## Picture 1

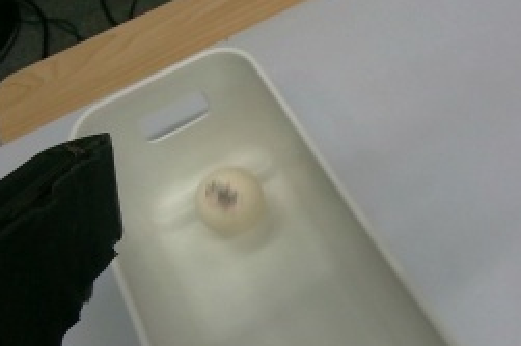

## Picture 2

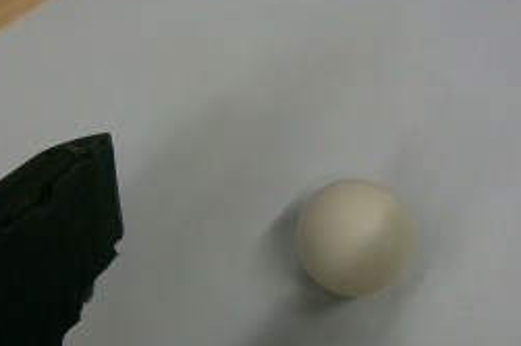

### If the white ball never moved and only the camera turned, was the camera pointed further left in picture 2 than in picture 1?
Yes.

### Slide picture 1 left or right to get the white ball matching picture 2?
Right.

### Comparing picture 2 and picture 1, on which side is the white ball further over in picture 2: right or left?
Right.

